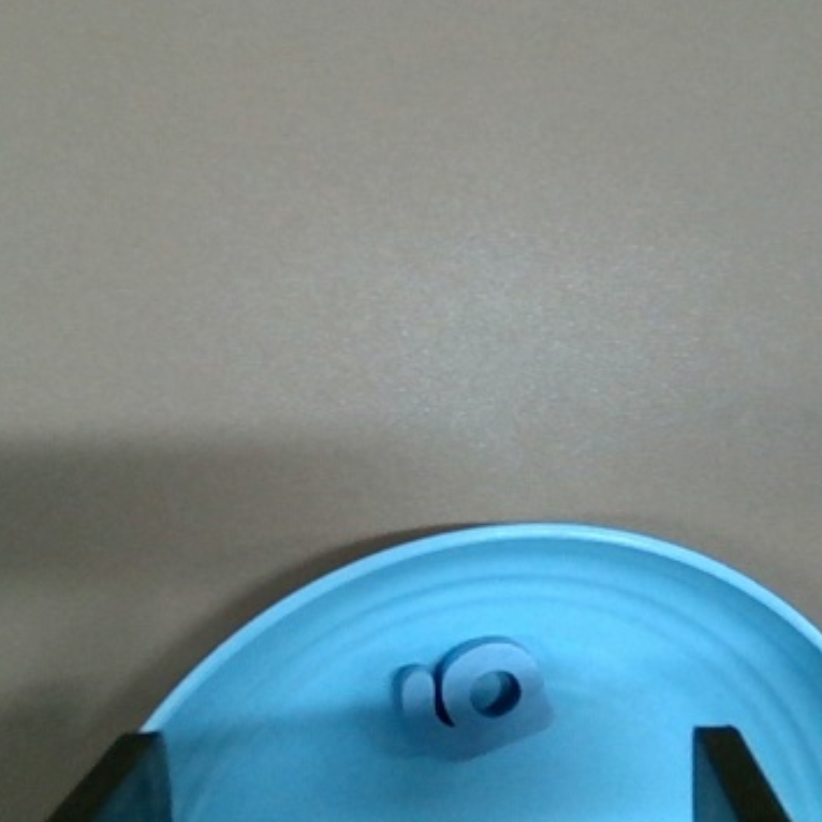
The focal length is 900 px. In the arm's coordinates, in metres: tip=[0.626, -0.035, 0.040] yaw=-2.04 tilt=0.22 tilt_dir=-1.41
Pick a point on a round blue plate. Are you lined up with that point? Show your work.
Round blue plate: pixel (786, 668)
Where the gripper would land: (413, 687)
Gap right in the image ~ 0.085 m
Gap up in the image ~ 0.000 m
Image right, in the arm's axes = (cos(yaw), sin(yaw)) = (cos(-2.04), sin(-2.04)) = (-0.452, -0.892)
Image up, in the arm's axes = (-sin(yaw), cos(yaw)) = (0.892, -0.452)
Move = gap right * image right + gap up * image up = 0.085 * (-0.452, -0.892) + 0.000 * (0.892, -0.452) = (-0.038, -0.076) m
Goal = tip + move = (0.626, -0.035) + (-0.038, -0.076) = (0.588, -0.111) m
Length of the move = sqrt((-0.038)**2 + (-0.076)**2) = 0.085 m
Lined up (within 0.02 m)? 0.085 >= 0.02, so no
